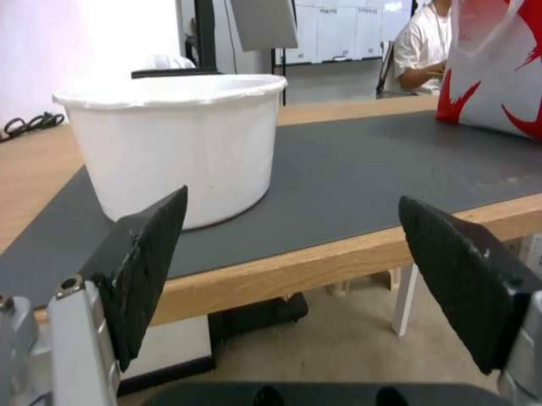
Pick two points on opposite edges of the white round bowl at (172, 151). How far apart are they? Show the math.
True size ≈ 18.3 cm
Opposite edges: (81, 151), (273, 152)
Size in the image = √((273 − 81)² + (152 − 151)²) = 192 px
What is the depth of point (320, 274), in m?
0.248
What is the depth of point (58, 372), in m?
0.059
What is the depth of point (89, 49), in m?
0.705
